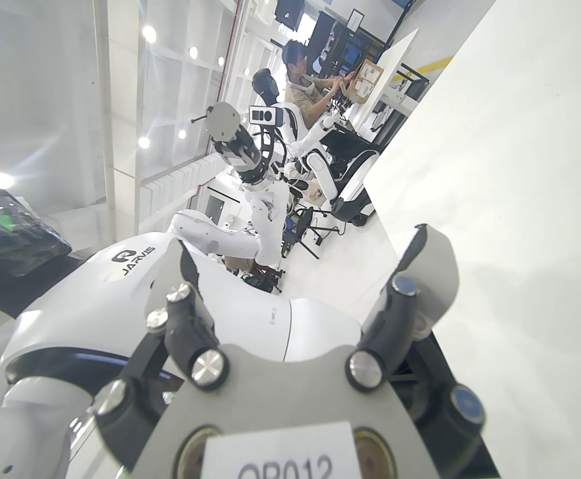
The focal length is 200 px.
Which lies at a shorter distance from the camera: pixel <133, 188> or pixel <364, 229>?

That would be pixel <364, 229>.

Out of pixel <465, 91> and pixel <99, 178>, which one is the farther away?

Pixel <99, 178> sits farther back.

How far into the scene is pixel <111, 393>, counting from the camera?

2.5 inches from the camera.

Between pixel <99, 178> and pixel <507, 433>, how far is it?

Roughly 169.8 inches.

